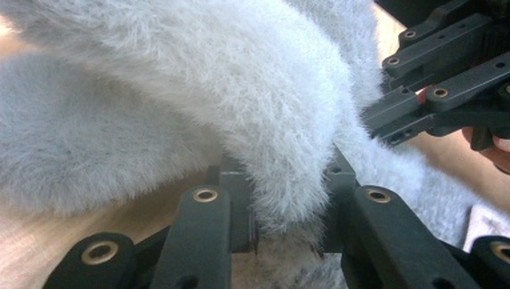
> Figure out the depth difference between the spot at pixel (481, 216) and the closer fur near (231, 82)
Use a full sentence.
The spot at pixel (481, 216) is farther from the camera than the fur near (231, 82) by 13.5 cm.
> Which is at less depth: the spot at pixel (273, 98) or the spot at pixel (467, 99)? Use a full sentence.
The nearer to the camera, of the spot at pixel (273, 98) and the spot at pixel (467, 99), is the spot at pixel (273, 98).
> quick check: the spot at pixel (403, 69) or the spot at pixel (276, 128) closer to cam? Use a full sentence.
Of the spot at pixel (403, 69) and the spot at pixel (276, 128), the one in front from the camera's view is the spot at pixel (276, 128).
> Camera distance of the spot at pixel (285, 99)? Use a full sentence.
From where the picture was taken, the spot at pixel (285, 99) is about 7.3 cm away.
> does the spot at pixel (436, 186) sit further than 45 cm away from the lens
No.
